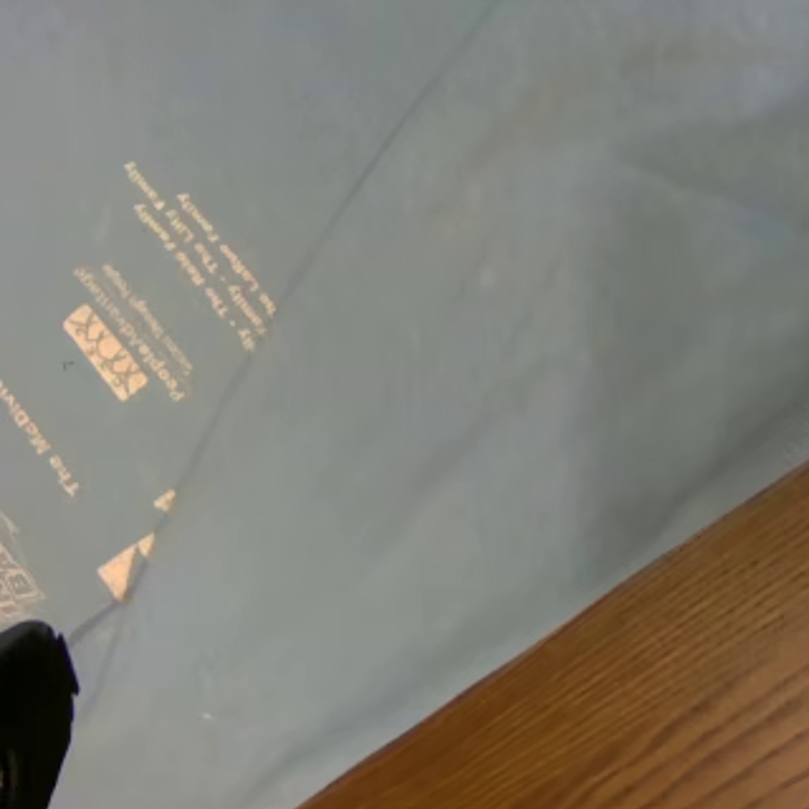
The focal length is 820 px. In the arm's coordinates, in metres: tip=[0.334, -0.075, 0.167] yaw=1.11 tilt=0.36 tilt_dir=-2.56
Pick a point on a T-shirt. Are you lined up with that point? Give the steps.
T-shirt: pixel (317, 259)
Spot straight below the gripper: (629, 348)
Offset right in the picture ≈ -0.109 m
Offset up in the picture ≈ 0.023 m
Picture right, in the arm's axes = (cos(yaw), sin(yaw)) = (cos(1.11), sin(1.11)) = (0.445, 0.896)
Picture up, in the arm's axes = (-sin(yaw), cos(yaw)) = (-0.896, 0.445)
Move = offset right × picture right + offset up × picture up = -0.109 × (0.445, 0.896) + 0.023 × (-0.896, 0.445) = (-0.069, -0.087) m
Target = tip + move = (0.334, -0.075) + (-0.069, -0.087) = (0.265, -0.162) m
Distance to move = √((-0.069)² + (-0.087)²) = 0.111 m
Lined up (within 0.02 m)? 0.111 ≥ 0.02, so no
